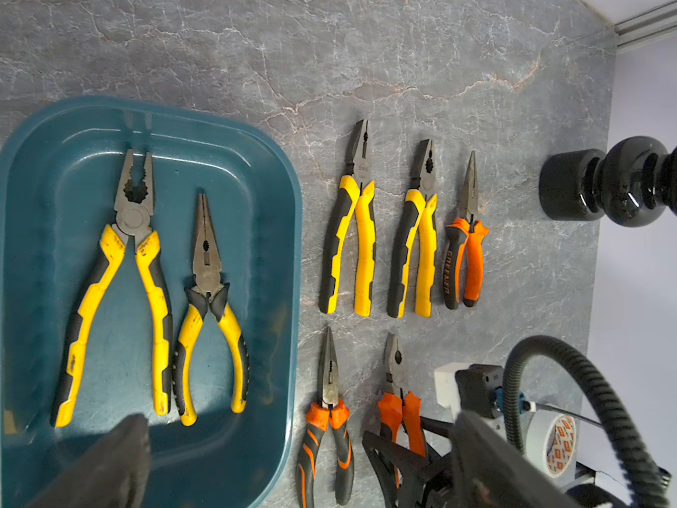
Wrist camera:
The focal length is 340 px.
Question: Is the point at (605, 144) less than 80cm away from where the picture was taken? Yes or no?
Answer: yes

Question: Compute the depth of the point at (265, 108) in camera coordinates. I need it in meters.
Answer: 0.278m, roughly.

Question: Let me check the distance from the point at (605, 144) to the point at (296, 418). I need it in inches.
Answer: 25.4in

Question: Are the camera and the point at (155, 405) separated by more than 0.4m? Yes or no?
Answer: no

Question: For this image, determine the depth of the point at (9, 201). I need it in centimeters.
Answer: Its depth is about 14.2cm.

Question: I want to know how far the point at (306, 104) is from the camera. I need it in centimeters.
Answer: It's about 29.9cm away.

